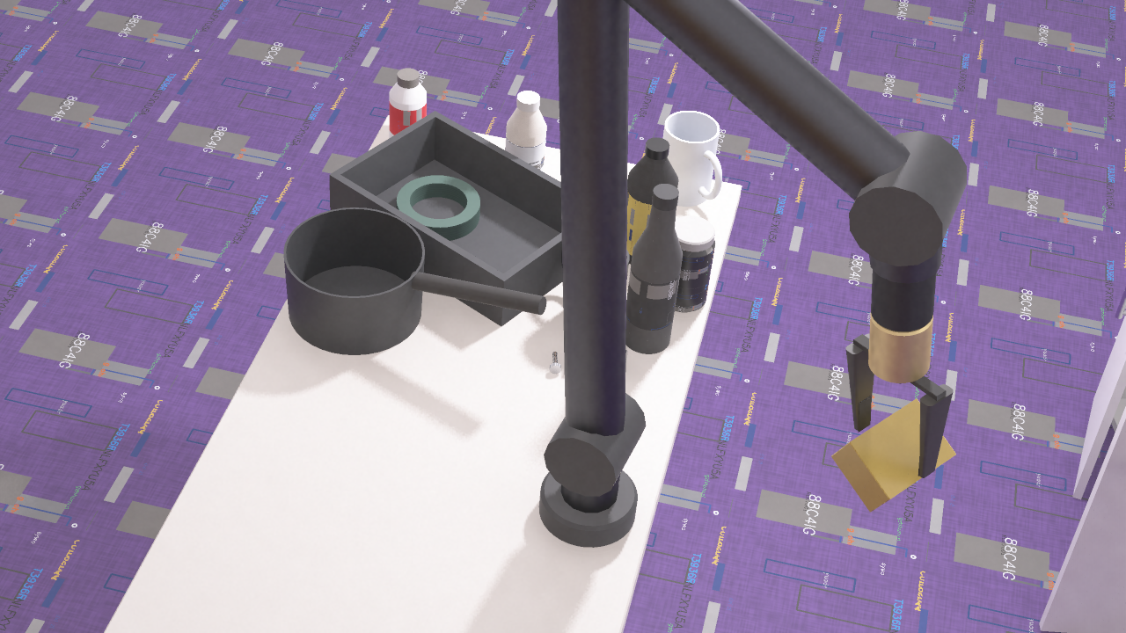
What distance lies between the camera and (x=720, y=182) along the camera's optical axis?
2341 millimetres

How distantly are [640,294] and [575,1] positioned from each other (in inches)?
25.55

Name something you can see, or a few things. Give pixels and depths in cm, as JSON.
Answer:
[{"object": "box", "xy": [887, 457], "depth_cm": 171.2}, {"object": "bottle", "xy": [406, 101], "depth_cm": 240.6}]

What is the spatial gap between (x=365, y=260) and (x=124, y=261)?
42.91 inches

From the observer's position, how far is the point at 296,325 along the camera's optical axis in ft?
7.059

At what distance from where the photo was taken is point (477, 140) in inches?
92.67

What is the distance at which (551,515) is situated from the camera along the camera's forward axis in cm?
192.9

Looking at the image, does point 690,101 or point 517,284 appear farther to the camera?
point 690,101

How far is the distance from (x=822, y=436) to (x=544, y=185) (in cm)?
90.2

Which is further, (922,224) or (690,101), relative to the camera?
(690,101)

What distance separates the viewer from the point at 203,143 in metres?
3.471

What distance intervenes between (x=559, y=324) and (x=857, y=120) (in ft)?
2.520

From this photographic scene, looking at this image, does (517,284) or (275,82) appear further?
(275,82)

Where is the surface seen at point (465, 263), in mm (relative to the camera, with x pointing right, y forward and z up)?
(-120, 2178, 66)

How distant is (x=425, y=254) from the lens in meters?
2.225

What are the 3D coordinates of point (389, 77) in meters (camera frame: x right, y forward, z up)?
(-0.362, 3.681, 0.498)

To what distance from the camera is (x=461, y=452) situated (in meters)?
2.032

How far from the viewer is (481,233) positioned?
2323 millimetres
